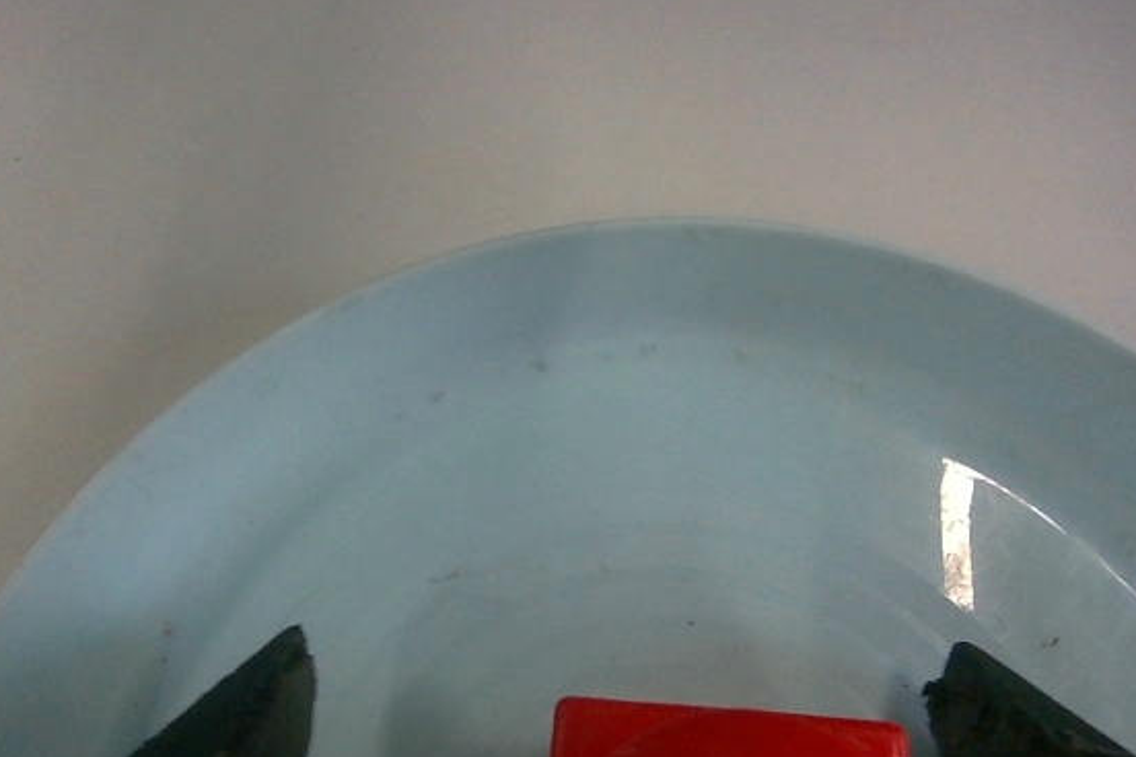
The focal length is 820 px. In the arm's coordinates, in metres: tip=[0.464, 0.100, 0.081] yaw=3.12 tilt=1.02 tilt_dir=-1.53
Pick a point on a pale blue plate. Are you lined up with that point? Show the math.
Pale blue plate: pixel (719, 463)
Going straight down, the gripper lands at: (622, 678)
Error right in the picture: about 0.015 m
Error up in the picture: about 0.030 m
Picture right, in the arm's axes = (cos(yaw), sin(yaw)) = (cos(3.12), sin(3.12)) = (-1.000, 0.022)
Picture up, in the arm's axes = (-sin(yaw), cos(yaw)) = (-0.022, -1.000)
Move = error right * picture right + error up * picture up = 0.015 * (-1.000, 0.022) + 0.030 * (-0.022, -1.000) = (-0.016, -0.030) m
New position = tip + move = (0.464, 0.100) + (-0.016, -0.030) = (0.448, 0.070) m
Distance to move = sqrt((-0.016)^2 + (-0.030)^2) = 0.034 m
Lined up (within 0.02 m)? 0.034 >= 0.02, so no
